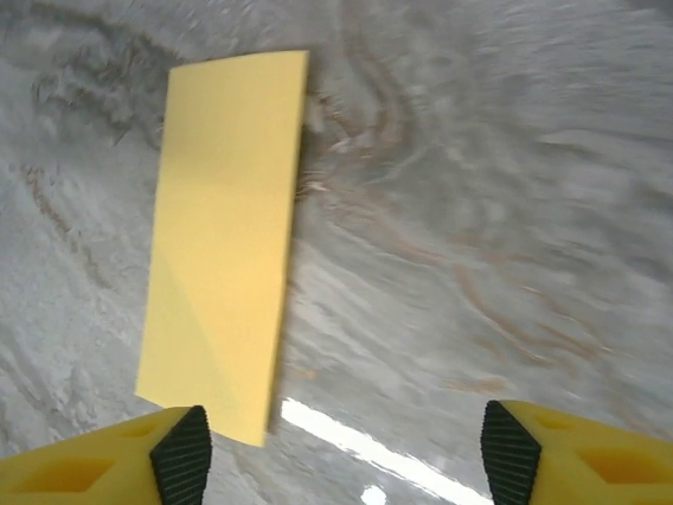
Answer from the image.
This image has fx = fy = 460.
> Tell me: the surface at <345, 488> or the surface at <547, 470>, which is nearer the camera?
the surface at <547, 470>
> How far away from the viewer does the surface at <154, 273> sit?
26.9 cm
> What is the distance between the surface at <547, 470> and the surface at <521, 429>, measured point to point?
1.0 cm
